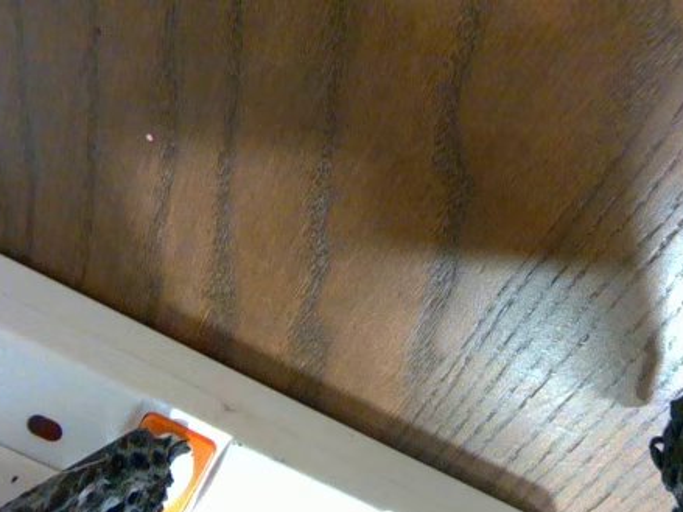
Is it an upward or downward move in the gripper's image to point at the narrow white power strip? Use a full sentence.

In the camera picture, the jaws need to travel toward the narrow white power strip by going up.

Please report the distance between the lens and the narrow white power strip. Use a full sentence.

Judging by eye, the narrow white power strip is 0.09 meters from the camera.

Would the gripper have to move left or right to meet the narrow white power strip? Use a full sentence.

The lateral correction needed for the narrow white power strip is to the left.

